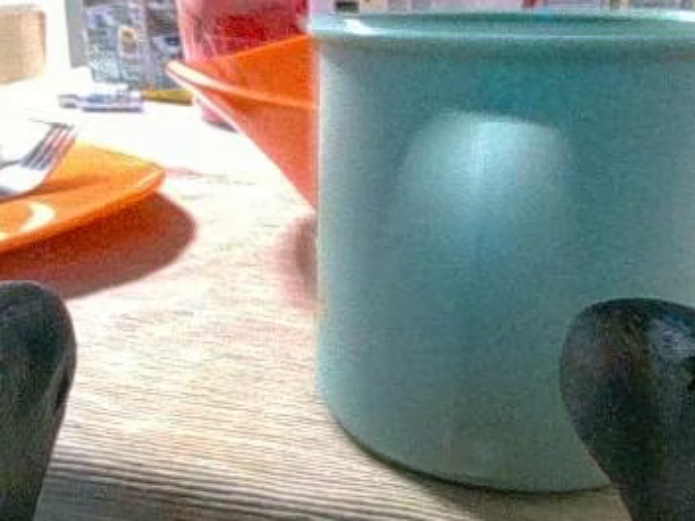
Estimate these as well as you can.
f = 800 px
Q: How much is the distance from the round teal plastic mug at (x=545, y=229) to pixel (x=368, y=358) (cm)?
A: 4cm
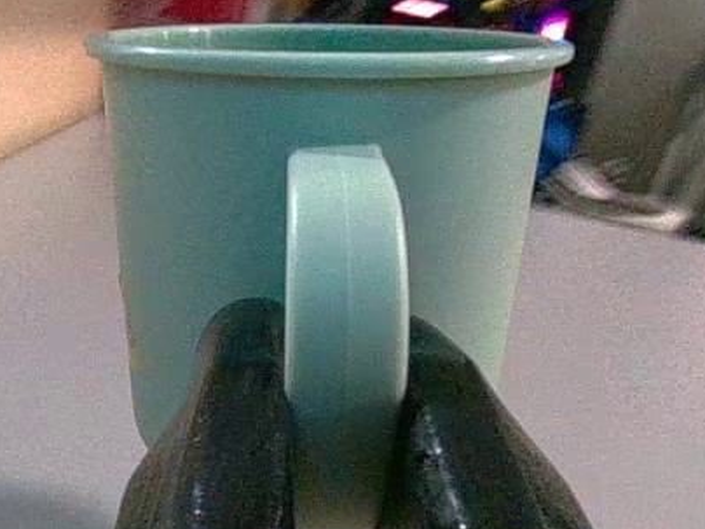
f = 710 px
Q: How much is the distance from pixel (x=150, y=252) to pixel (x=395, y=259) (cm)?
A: 5cm
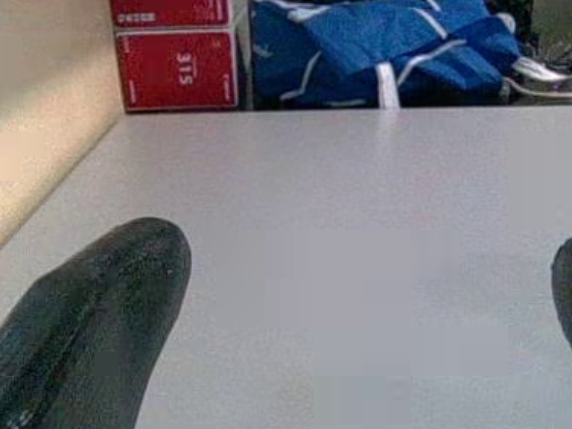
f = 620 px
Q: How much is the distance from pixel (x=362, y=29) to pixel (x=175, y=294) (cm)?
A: 76cm
